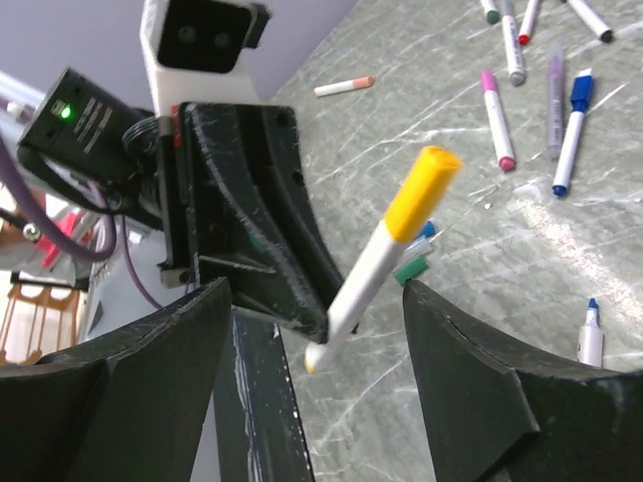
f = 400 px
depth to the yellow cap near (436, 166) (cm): 11
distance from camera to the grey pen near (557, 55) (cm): 35
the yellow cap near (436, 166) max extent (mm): 31
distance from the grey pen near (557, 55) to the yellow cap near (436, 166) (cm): 33
